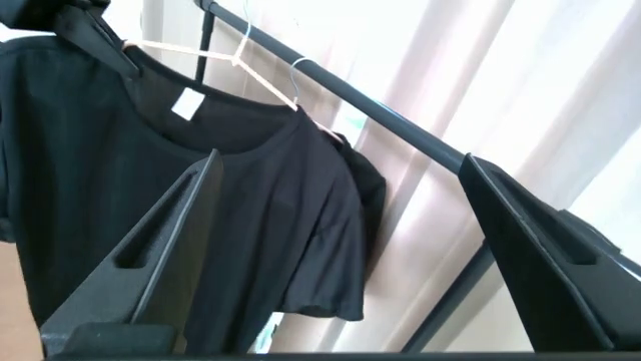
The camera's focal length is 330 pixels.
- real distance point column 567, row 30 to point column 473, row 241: 0.32 m
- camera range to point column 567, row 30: 0.36 m
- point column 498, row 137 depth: 0.44 m
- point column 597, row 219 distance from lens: 0.38 m
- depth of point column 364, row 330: 0.77 m
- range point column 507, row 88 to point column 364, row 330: 0.61 m
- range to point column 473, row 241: 0.53 m
